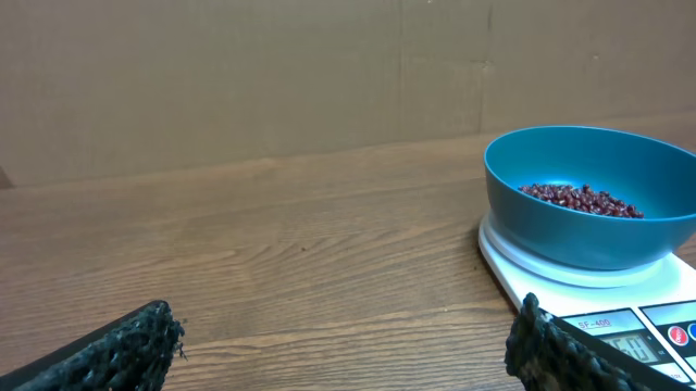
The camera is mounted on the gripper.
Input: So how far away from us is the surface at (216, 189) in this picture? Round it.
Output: 52 centimeters
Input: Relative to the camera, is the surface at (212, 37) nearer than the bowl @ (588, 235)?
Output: no
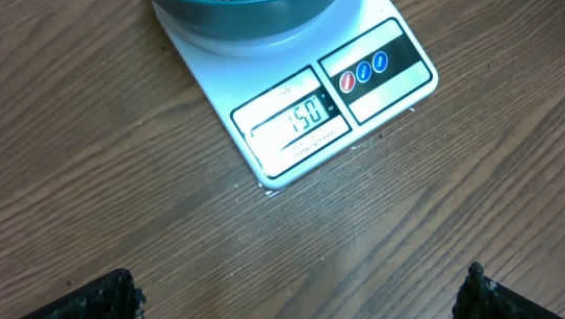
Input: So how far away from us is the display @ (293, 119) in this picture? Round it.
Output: 24 centimeters
